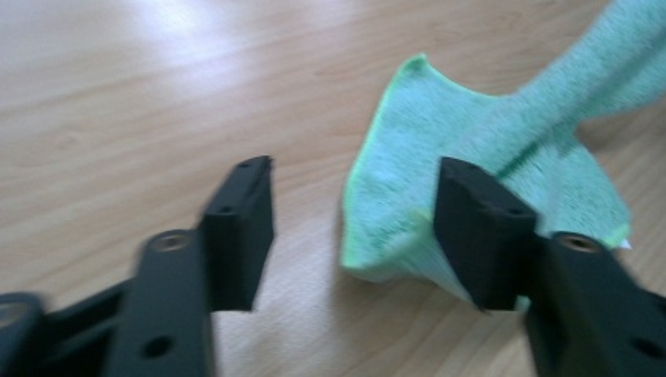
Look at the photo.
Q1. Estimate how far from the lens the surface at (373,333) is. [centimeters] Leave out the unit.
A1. 14.8

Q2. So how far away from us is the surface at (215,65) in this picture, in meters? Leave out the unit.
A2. 0.234

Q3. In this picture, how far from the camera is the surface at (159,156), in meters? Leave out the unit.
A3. 0.185

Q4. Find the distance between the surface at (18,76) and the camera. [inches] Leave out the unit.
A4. 8.0

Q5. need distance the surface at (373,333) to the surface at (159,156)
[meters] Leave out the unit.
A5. 0.143

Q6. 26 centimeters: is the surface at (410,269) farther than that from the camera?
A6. no

